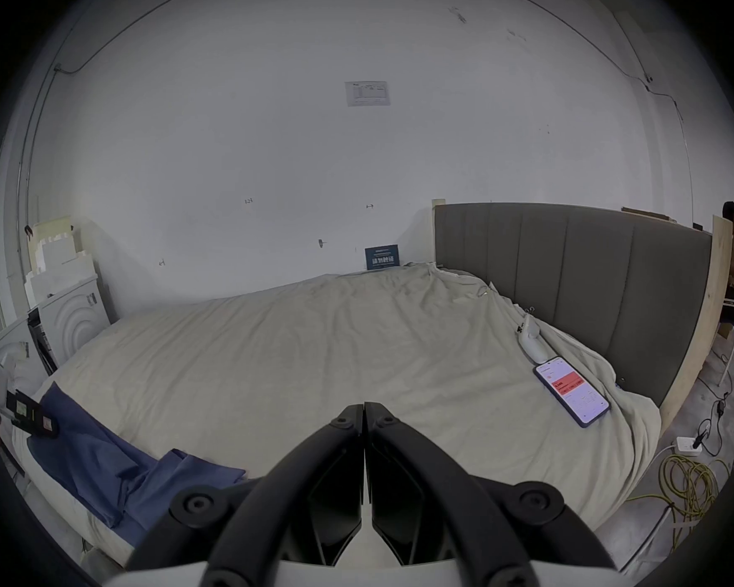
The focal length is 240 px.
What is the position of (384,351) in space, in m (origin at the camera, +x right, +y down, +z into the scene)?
(0.039, 0.128, 0.508)

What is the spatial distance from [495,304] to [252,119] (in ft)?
4.482

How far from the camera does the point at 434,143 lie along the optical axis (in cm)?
109.7

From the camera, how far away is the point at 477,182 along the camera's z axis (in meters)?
1.196

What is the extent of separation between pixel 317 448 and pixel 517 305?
63.4 cm

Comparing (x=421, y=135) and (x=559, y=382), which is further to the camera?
(x=421, y=135)

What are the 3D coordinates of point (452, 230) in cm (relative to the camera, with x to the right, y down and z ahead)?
(35.9, -26.9, 94.5)

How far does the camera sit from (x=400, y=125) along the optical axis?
41.18 inches

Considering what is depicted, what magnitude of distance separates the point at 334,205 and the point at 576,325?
1.103 meters

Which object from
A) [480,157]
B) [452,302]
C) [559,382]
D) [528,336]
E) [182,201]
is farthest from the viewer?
[480,157]

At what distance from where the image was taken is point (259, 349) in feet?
1.856

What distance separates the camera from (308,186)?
109.1cm

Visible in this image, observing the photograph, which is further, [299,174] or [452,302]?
[299,174]

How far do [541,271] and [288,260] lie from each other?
109.9cm

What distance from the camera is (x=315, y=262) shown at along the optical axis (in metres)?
1.212

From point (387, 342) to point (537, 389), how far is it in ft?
1.104

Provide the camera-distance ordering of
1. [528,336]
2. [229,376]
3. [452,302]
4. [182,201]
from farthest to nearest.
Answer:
[182,201] > [452,302] > [229,376] > [528,336]

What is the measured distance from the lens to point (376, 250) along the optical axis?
124.2cm

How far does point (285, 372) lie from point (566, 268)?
25.64 inches

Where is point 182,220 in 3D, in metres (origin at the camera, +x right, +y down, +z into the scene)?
(-1.013, -0.413, 1.017)

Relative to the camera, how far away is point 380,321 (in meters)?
0.647

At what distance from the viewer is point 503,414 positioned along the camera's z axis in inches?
11.88

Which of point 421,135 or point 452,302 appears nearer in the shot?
point 452,302
